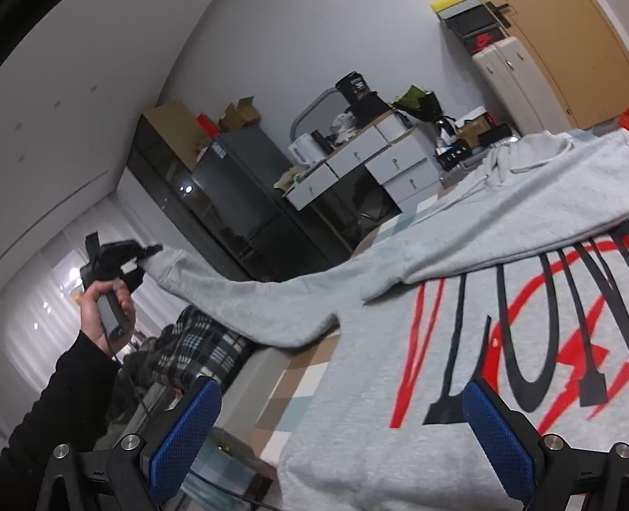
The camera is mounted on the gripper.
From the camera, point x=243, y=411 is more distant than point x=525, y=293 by 0.172 metres.
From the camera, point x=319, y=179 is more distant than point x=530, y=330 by 1.433 metres.
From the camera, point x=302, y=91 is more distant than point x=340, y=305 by 1.305 metres.
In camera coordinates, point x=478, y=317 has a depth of 0.236 metres.
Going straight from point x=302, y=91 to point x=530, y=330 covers 1.989 metres.
